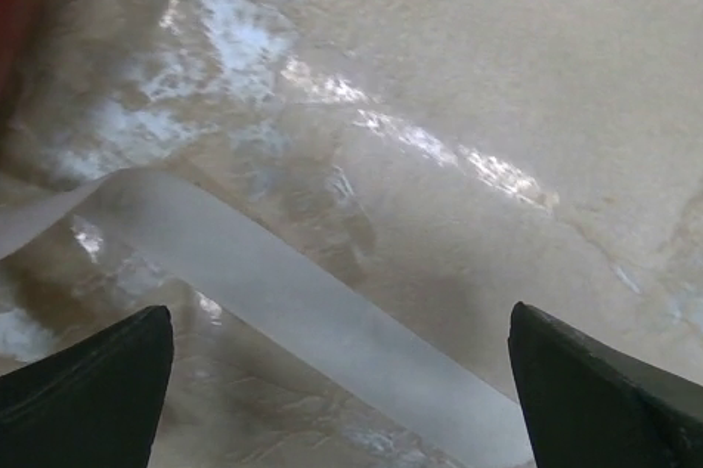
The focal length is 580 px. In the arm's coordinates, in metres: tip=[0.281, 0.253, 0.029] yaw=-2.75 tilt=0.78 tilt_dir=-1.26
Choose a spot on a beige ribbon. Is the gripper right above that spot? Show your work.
Beige ribbon: pixel (172, 220)
Where the gripper would land: (336, 304)
Offset right in the picture ≈ -0.044 m
Offset up in the picture ≈ 0.024 m
Picture right, in the arm's axes = (cos(yaw), sin(yaw)) = (cos(-2.75), sin(-2.75)) = (-0.924, -0.382)
Picture up, in the arm's axes = (-sin(yaw), cos(yaw)) = (0.382, -0.924)
Move = offset right × picture right + offset up × picture up = -0.044 × (-0.924, -0.382) + 0.024 × (0.382, -0.924) = (0.050, -0.005) m
Target = tip + move = (0.281, 0.253) + (0.050, -0.005) = (0.331, 0.248) m
Distance to move = √(0.050² + (-0.005)²) = 0.050 m
Lined up (within 0.02 m)? 0.050 ≥ 0.02, so no
